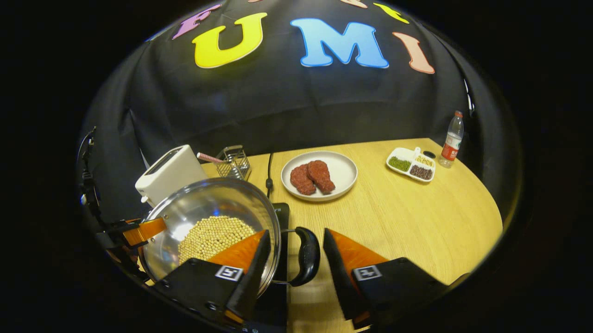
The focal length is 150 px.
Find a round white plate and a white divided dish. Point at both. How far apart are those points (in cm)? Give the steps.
Round white plate: at (343, 168), depth ~ 41.9 cm
White divided dish: at (404, 154), depth ~ 41.7 cm
Gap across the image ~ 24.6 cm
Depth gap = 41.9 - 41.7 = 0.2 cm
Distance = sqrt(gap across the image**2 + depth gap**2) = sqrt(24.6**2 + 0.2**2) = 24.6 cm
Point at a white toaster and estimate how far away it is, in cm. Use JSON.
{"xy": [176, 171], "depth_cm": 30.0}
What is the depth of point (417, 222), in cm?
22.2
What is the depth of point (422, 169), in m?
0.338
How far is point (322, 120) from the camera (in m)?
0.533
